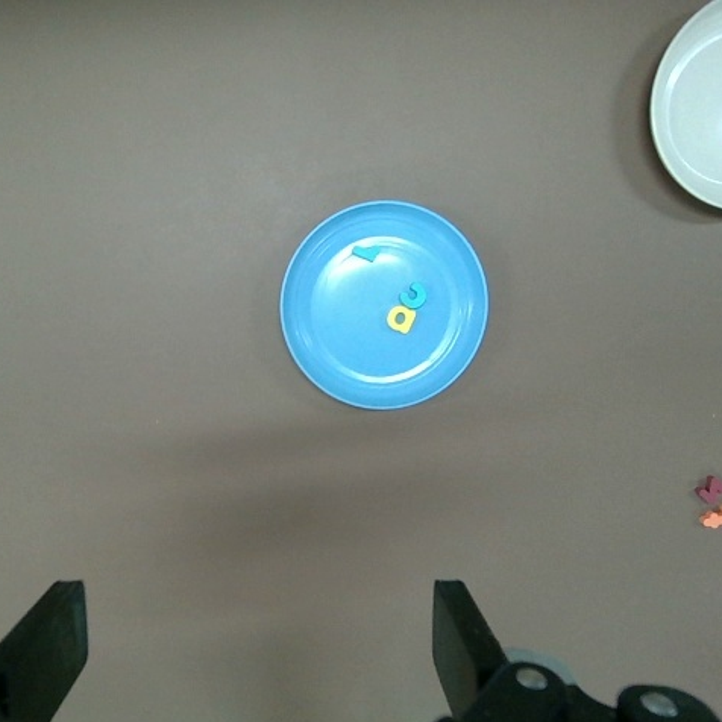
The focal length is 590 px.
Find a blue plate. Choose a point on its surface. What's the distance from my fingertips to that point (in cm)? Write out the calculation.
Where the fingertips would meet: pixel (262, 592), depth ≈ 16.4 cm
Blue plate: pixel (382, 291), depth ≈ 57.3 cm
Ahead = object depth - fingertip depth = 57.3 - 16.4 = 40.9 cm
Right of the fingertips ≈ 9.2 cm
Down from the fingertips ≈ -13.9 cm
Straight-line distance = sqrt(ahead^2 + right^2 + down^2) = sqrt(40.9^2 + 9.2^2 + (-13.9)^2) = 44.2 cm
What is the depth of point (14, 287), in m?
0.58
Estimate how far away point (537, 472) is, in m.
0.60
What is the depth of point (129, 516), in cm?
60.6
